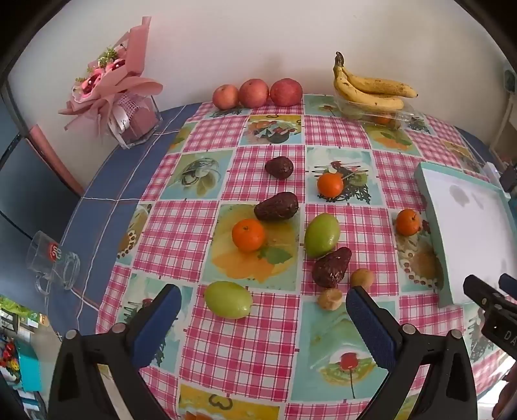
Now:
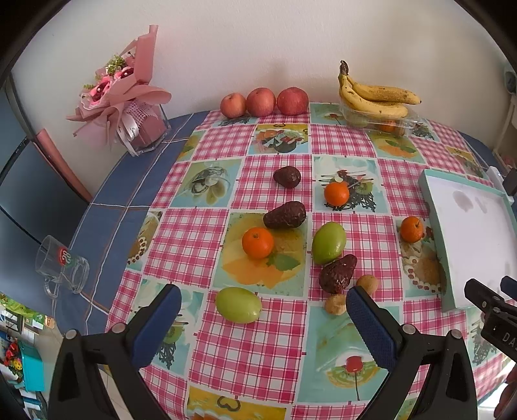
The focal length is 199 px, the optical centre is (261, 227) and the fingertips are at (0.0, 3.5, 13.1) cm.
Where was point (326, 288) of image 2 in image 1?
[319, 282]
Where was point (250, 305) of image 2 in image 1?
[241, 300]
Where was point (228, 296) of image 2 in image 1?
[218, 290]
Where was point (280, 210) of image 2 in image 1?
[272, 201]
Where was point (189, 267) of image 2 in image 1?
[178, 261]
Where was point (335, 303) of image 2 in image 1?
[329, 298]
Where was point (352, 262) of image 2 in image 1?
[346, 255]
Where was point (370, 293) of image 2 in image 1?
[367, 289]
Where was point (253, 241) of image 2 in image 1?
[243, 234]
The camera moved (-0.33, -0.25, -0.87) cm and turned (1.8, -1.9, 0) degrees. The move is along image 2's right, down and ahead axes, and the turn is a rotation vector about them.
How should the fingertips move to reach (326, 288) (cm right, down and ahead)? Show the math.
In image 1: (319, 282)
Lens distortion: small
Corrected for the turn = (319, 282) rotated by (-1.8, 1.9, 0) degrees = (327, 289)
Disparity in x = 327 - 326 = 1 px, too small to triangulate
Depth ≈ 20.3 cm
Right of the camera ≈ 7.1 cm
Down from the camera ≈ 6.7 cm
From the fingertips = (right, down, depth) - fingertips = (7.1, 6.7, 20.3) - (0.0, 3.5, 13.1) = (7.1, 3.2, 7.2) cm
If I closed now, would that point be between the fingertips? no
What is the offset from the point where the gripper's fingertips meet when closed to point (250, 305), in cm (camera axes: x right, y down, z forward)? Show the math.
In image 1: (241, 300)
Lens distortion: small
Corrected for the turn = (241, 300) rotated by (-1.8, 1.9, 0) degrees = (247, 307)
Disparity in x = 247 - 250 = -3 px, too small to triangulate
Depth ≈ 19.5 cm
Right of the camera ≈ -1.1 cm
Down from the camera ≈ 8.1 cm
From the fingertips = (right, down, depth) - fingertips = (-1.1, 8.1, 19.5) - (0.0, 3.5, 13.1) = (-1.1, 4.6, 6.4) cm
If I closed now, would that point be between the fingertips? no
